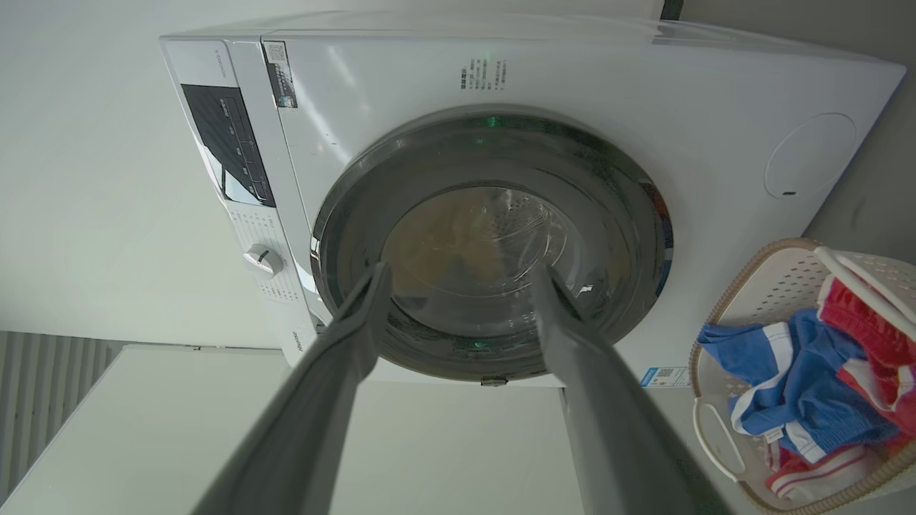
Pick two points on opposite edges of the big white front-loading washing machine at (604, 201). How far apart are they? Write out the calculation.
Real size ≈ 79.8 cm
Edges: (217, 192), (818, 206)
Apparent size = √((818 - 217)² + (206 - 192)²) = 601 px
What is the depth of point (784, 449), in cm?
43.8
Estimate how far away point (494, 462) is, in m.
1.198
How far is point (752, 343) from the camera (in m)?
0.469
